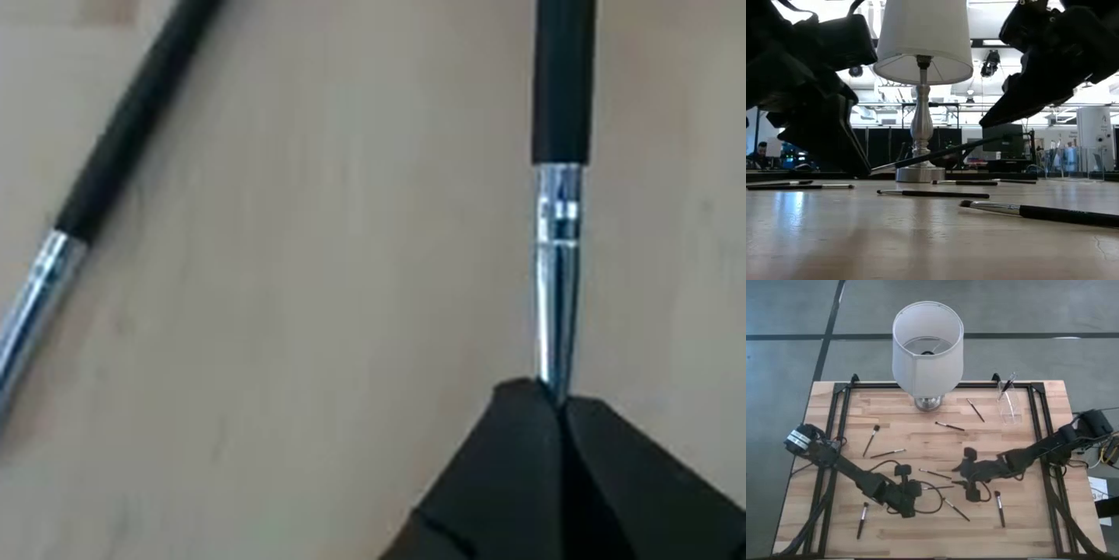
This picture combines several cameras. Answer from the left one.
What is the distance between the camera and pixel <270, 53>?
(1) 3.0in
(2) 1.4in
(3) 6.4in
3
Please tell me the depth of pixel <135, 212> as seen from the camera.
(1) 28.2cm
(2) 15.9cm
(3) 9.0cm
2
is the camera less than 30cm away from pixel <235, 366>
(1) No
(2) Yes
2
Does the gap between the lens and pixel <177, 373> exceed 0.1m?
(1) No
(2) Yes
2
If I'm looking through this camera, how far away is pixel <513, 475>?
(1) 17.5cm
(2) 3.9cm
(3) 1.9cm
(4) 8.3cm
4
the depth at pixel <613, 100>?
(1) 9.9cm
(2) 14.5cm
2
